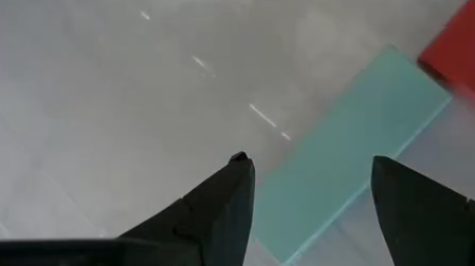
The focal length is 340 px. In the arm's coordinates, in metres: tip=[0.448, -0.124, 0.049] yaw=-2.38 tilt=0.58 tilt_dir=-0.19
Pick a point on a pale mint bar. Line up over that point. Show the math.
Pale mint bar: at (365, 139)
Going straight down, the gripper lands at: (329, 166)
Offset right in the picture: about 0.013 m
Offset up in the picture: about 0.010 m
Picture right, in the arm's axes = (cos(yaw), sin(yaw)) = (cos(-2.38), sin(-2.38)) = (-0.724, -0.690)
Picture up, in the arm's axes = (-sin(yaw), cos(yaw)) = (0.690, -0.724)
Move = offset right * picture right + offset up * picture up = 0.013 * (-0.724, -0.690) + 0.010 * (0.690, -0.724) = (-0.003, -0.016) m
Target = tip + move = (0.448, -0.124) + (-0.003, -0.016) = (0.445, -0.140) m
Length of the move = sqrt((-0.003)^2 + (-0.016)^2) = 0.016 m
Lined up to begin with (within 0.02 m)? 0.016 < 0.02, so yes
